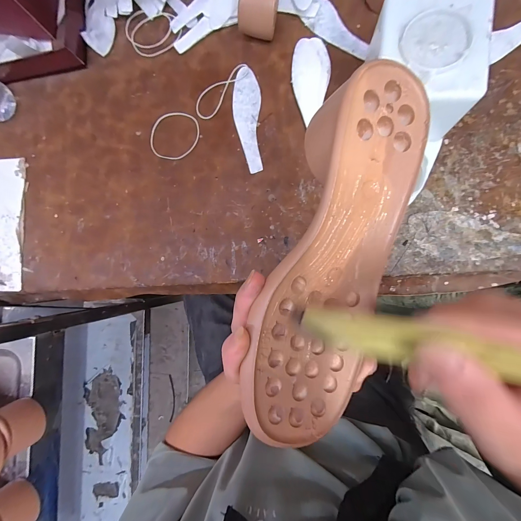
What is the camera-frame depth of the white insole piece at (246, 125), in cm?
38.4
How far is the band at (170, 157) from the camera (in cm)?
40.2
